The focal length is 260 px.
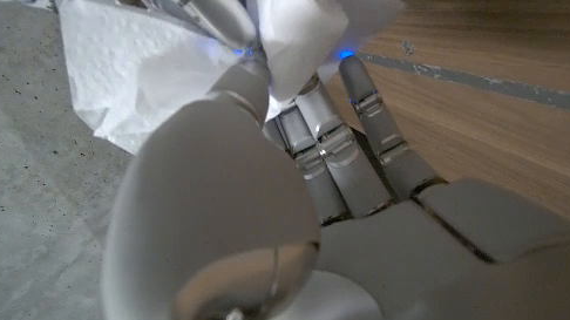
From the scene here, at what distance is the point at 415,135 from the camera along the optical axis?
15.32 inches

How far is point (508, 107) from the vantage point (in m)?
0.22

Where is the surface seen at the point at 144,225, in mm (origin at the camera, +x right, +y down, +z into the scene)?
(-23, 10, 45)

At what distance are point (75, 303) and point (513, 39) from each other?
1182 mm

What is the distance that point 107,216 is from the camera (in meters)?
0.81

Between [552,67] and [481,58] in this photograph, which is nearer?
[552,67]

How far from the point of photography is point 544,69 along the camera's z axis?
0.17 metres

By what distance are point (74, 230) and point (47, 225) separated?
2.38 inches

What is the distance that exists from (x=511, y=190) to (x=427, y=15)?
22.7 cm

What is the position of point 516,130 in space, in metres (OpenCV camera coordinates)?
(0.217, -0.025, 0.233)

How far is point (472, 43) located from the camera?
20.4cm

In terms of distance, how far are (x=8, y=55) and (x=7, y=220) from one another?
15.22 inches

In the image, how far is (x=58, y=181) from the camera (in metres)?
0.73

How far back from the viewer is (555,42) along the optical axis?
0.16 m

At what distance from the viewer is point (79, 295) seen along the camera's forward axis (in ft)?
2.85

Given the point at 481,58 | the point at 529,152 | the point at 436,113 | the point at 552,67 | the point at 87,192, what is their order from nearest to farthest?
the point at 552,67 → the point at 481,58 → the point at 529,152 → the point at 436,113 → the point at 87,192

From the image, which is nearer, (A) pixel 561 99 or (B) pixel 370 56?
(A) pixel 561 99
